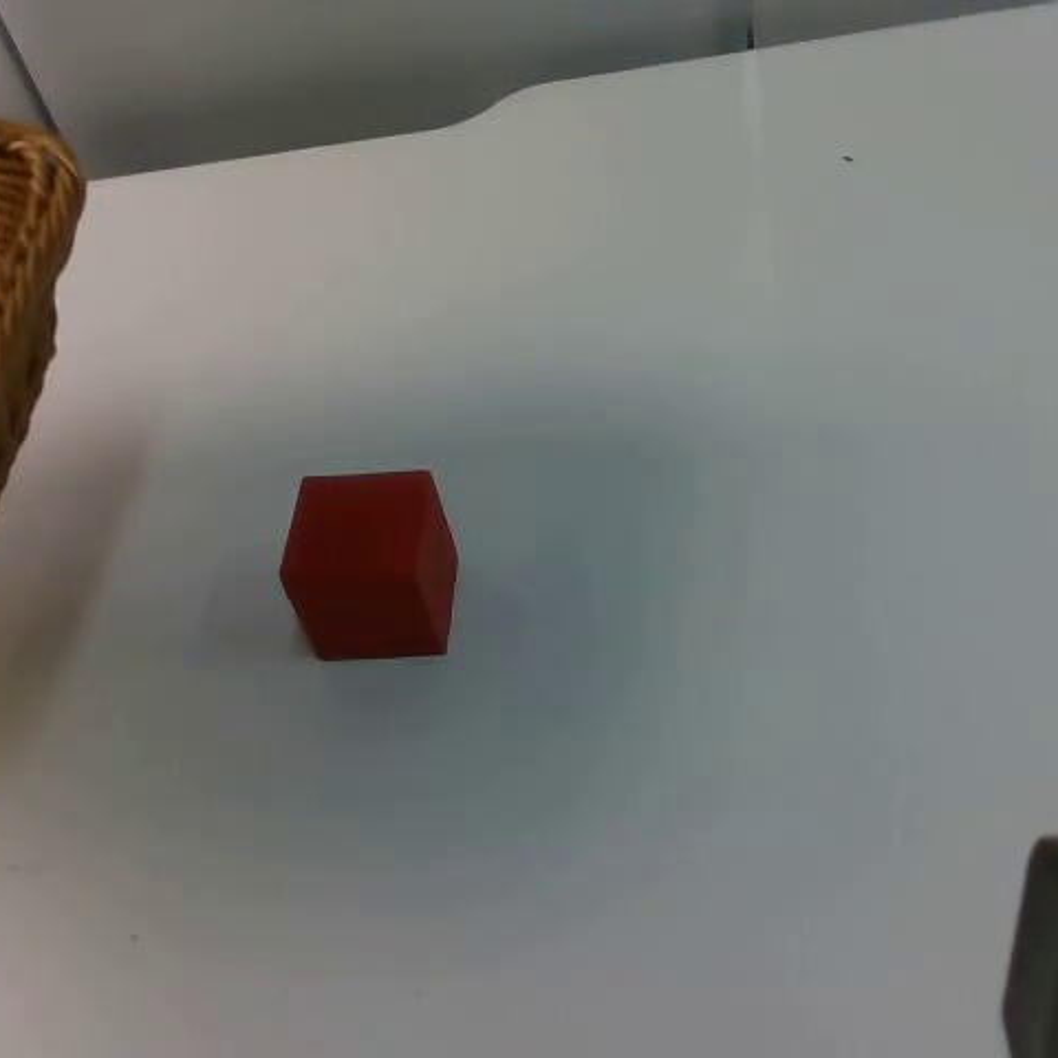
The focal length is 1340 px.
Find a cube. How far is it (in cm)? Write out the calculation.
Location: (369, 565)
Edge pixels: (363, 475), (374, 658)
Apparent size = sqrt((374 - 363)^2 + (658 - 475)^2) = 183 px
Actual size ≈ 6.8 cm
Depth = focal length * actual size / apparent size = 1340 * 6.8 / 183 = 49.8 cm
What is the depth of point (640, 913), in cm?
42.5
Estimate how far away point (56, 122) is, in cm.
79.7
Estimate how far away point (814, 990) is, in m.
0.402
